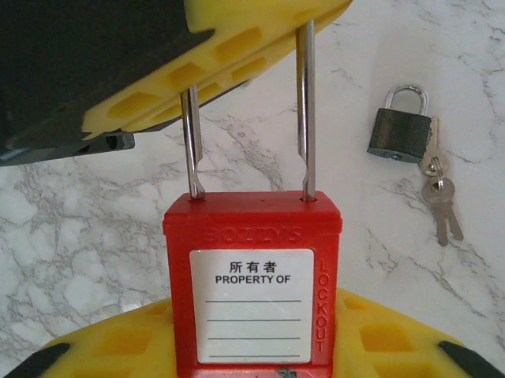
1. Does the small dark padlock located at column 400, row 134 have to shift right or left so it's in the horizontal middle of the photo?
left
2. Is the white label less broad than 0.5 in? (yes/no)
no
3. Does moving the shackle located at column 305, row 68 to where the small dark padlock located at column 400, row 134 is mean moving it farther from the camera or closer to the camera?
farther
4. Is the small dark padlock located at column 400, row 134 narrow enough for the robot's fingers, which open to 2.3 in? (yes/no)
yes
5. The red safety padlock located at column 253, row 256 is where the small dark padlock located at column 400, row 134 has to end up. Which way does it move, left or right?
left
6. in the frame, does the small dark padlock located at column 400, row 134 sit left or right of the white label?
right
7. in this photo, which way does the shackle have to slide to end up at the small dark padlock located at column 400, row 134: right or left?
right
